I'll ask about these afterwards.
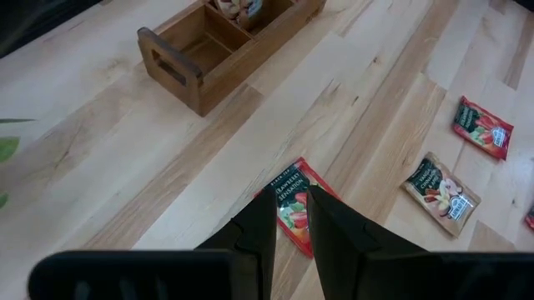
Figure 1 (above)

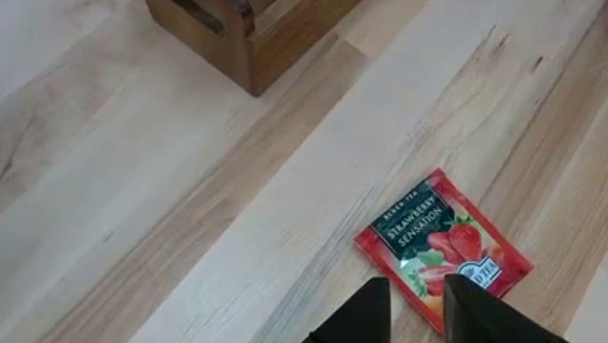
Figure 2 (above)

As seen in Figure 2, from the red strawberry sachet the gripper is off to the left.
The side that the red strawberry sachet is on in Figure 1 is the right.
